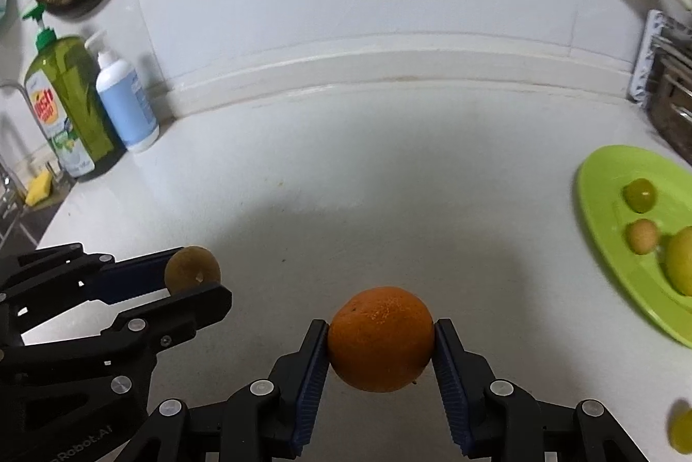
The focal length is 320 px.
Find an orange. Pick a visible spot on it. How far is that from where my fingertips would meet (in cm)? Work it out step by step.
Where the fingertips would meet: pixel (383, 329), depth: about 12.9 cm
Orange: pixel (380, 337), depth: about 9.8 cm
Forward = object depth - fingertip depth = 9.8 - 12.9 = -3.1 cm
Right of the fingertips: about -0.1 cm
Down from the fingertips: about -0.6 cm
Straight-line distance = sqrt(forward^2 + right^2 + down^2) = sqrt((-3.1)^2 + (-0.1)^2 + (-0.6)^2) = 3.2 cm
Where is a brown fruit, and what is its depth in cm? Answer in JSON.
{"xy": [194, 265], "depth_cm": 12.2}
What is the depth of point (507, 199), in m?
0.23
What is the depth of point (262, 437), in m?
0.06
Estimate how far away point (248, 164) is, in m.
0.28
